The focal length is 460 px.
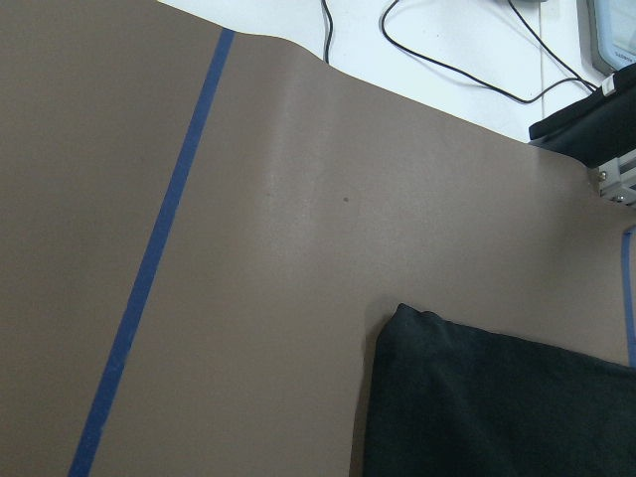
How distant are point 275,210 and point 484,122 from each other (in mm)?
367

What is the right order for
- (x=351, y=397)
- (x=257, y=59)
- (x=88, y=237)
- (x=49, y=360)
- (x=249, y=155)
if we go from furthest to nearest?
(x=257, y=59) > (x=249, y=155) > (x=351, y=397) > (x=88, y=237) > (x=49, y=360)

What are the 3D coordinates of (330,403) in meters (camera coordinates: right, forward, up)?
(0.008, 0.300, -0.106)

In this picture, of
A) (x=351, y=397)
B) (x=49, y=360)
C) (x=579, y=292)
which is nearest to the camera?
(x=49, y=360)

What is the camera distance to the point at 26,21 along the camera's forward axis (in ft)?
1.039

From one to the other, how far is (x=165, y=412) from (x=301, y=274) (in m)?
0.121

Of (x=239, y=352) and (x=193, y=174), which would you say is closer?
(x=239, y=352)

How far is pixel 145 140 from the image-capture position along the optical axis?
0.316m

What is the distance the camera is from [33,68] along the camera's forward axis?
12.10 inches

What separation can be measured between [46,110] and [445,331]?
312 millimetres

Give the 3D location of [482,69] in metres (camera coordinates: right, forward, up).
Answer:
(0.216, 0.610, 0.228)

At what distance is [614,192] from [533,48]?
325 millimetres

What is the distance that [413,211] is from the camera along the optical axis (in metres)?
0.369

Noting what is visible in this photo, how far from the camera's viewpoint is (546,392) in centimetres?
34.7

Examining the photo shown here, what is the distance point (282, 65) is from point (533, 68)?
43.8 cm

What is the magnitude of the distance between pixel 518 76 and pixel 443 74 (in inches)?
4.88

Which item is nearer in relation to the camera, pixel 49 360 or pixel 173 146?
pixel 49 360

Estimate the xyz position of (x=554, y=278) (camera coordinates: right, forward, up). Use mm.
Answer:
(200, 393, -32)

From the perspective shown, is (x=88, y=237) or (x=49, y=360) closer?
(x=49, y=360)

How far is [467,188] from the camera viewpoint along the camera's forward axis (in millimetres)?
395

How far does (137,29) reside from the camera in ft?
1.124

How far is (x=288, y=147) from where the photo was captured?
0.351 m

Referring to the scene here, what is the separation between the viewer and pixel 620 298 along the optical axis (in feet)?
1.344
